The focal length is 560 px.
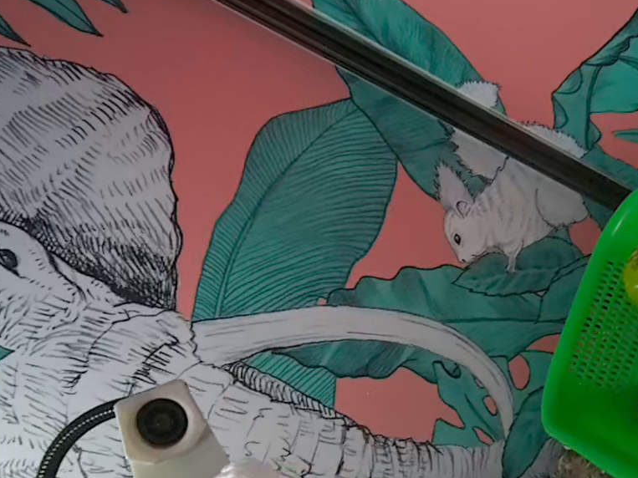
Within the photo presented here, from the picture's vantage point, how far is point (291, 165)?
80.1 cm

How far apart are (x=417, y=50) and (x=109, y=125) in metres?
0.384

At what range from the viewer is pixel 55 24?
2.696 ft

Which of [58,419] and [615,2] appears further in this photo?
[58,419]

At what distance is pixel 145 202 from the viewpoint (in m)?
0.789

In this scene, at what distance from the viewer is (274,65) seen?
0.823 m

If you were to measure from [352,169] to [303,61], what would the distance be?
0.470ft

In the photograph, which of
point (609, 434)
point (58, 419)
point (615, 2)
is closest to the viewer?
point (609, 434)

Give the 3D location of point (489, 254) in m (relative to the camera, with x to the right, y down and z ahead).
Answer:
(0.243, 0.019, 0.782)

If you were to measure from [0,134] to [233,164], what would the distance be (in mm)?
248

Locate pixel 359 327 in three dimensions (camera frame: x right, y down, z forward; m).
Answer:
(0.057, 0.114, 0.768)

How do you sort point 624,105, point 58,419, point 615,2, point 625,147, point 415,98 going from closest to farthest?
point 615,2 < point 624,105 < point 625,147 < point 58,419 < point 415,98

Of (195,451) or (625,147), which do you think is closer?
(195,451)

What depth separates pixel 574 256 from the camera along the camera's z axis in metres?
0.781

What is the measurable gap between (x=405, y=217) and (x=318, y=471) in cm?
34.2

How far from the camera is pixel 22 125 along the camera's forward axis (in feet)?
2.623

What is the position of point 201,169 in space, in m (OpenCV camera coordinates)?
(-0.133, -0.073, 0.798)

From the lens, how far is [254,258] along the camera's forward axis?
78.1 cm

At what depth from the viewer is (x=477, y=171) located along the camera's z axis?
80.3 cm

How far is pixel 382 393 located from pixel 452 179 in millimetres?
297

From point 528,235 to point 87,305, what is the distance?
573mm

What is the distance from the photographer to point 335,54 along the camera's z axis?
0.813 metres

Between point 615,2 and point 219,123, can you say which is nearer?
point 615,2
